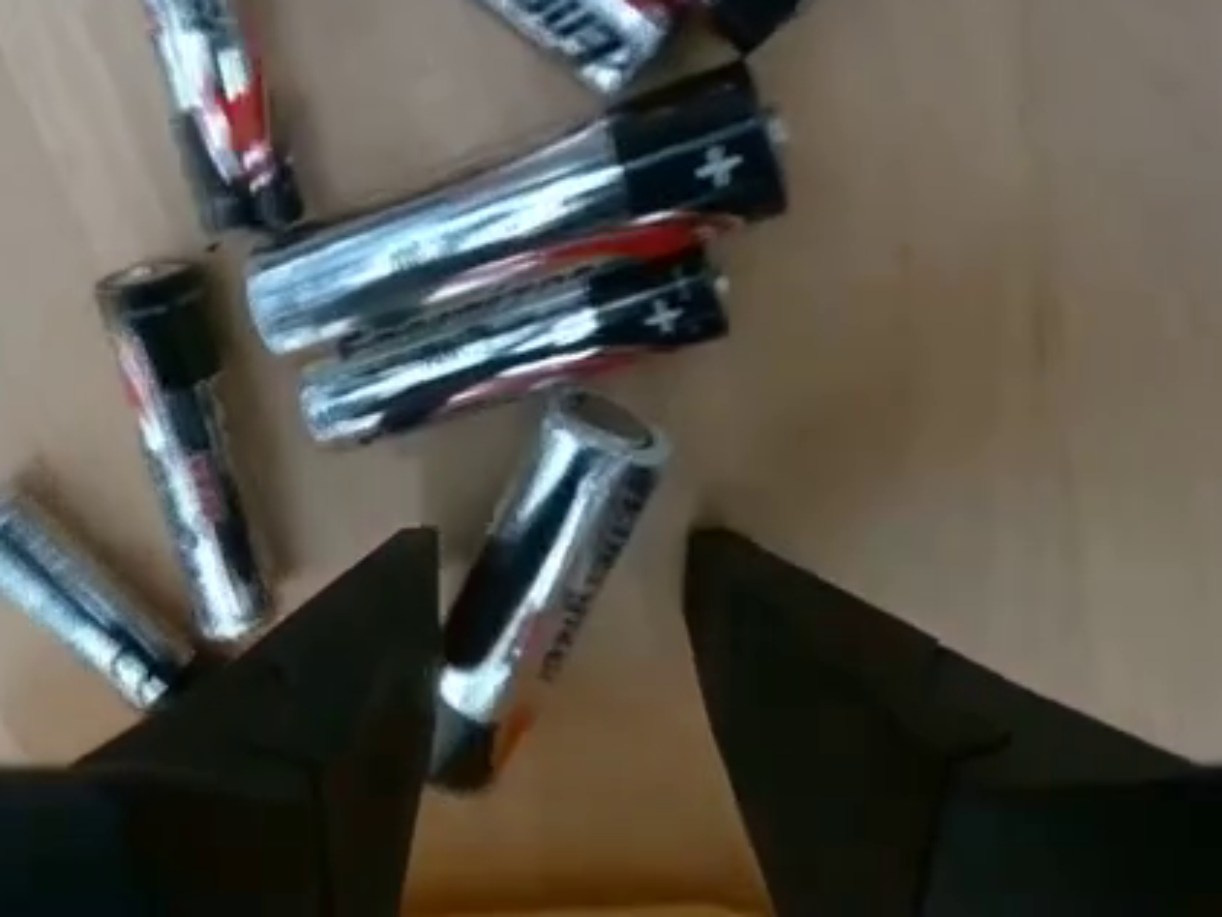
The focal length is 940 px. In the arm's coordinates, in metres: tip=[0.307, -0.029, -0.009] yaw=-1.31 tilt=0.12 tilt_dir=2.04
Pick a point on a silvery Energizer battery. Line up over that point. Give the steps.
Silvery Energizer battery: pixel (581, 491)
Where the gripper would land: (588, 567)
Error right in the picture ≈ -0.001 m
Error up in the picture ≈ 0.016 m
Picture right, in the arm's axes = (cos(yaw), sin(yaw)) = (cos(-1.31), sin(-1.31)) = (0.258, -0.966)
Picture up, in the arm's axes = (-sin(yaw), cos(yaw)) = (0.966, 0.258)
Move = error right * picture right + error up * picture up = -0.001 * (0.258, -0.966) + 0.016 * (0.966, 0.258) = (0.015, 0.005) m
Target = tip + move = (0.307, -0.029) + (0.015, 0.005) = (0.322, -0.024) m
Length of the move = sqrt(0.015^2 + 0.005^2) = 0.016 m
Lined up to begin with (within 0.02 m)? 0.016 < 0.02, so yes
